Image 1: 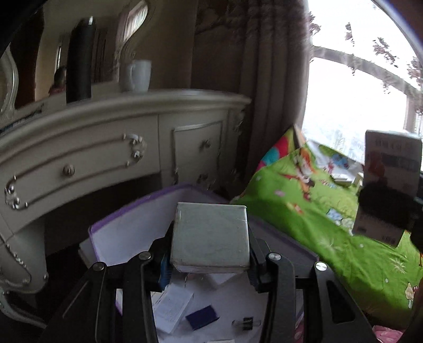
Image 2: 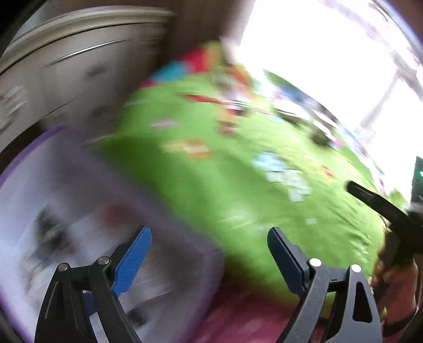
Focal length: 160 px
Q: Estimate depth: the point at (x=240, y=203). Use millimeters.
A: 180 millimetres
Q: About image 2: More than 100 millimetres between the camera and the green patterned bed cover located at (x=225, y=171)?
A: yes
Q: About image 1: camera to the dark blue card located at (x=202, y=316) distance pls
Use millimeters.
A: 198 millimetres
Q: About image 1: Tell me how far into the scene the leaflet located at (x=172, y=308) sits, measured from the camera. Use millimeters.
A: 193 millimetres
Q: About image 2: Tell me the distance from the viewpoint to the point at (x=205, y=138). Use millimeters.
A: 216 millimetres
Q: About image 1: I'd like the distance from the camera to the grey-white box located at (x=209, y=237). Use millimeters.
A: 87 millimetres
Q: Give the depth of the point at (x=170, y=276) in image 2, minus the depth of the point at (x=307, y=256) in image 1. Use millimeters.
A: -78 millimetres
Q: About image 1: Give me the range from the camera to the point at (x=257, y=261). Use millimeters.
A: 73 millimetres
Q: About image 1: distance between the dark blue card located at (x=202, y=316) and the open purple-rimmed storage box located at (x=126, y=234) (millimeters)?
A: 210 millimetres
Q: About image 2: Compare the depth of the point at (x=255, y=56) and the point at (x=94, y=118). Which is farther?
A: the point at (x=255, y=56)
